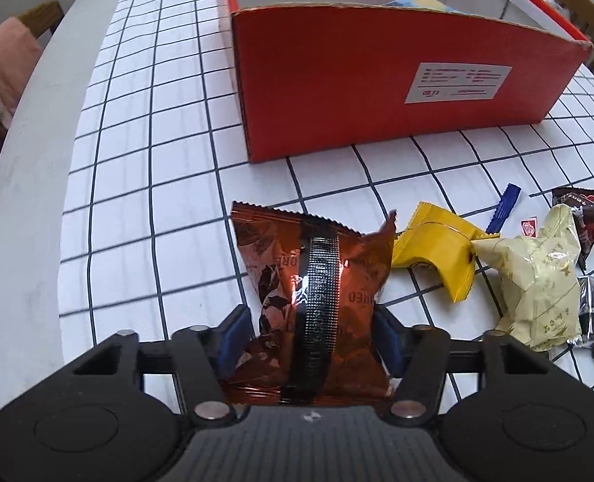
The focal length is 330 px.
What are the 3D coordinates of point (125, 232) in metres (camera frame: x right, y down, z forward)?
(-0.112, -0.005, 0.197)

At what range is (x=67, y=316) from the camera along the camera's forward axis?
172 mm

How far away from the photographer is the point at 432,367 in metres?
0.075

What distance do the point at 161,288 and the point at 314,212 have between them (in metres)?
0.103

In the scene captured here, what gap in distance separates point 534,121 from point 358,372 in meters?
0.292

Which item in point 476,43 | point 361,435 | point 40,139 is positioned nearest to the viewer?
point 361,435

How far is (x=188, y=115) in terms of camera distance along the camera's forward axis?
0.242 meters

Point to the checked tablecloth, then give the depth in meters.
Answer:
[144,167], 0.220 meters

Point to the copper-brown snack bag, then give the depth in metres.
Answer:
[314, 286], 0.129 metres

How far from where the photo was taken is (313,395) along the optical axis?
0.123 metres

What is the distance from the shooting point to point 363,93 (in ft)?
0.592

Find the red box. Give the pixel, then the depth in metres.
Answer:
[385, 82], 0.174 metres

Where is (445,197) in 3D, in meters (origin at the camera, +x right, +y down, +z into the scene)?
(0.101, -0.029, 0.211)

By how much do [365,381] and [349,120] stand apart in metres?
0.154

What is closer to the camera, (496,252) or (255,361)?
(255,361)

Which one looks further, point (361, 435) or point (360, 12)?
point (360, 12)

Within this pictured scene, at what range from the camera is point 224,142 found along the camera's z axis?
22.9cm

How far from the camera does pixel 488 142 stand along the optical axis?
0.774 feet

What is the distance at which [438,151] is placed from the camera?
0.229m

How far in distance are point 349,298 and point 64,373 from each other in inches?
4.02

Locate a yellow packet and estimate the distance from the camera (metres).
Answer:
(441, 247), 0.168 metres
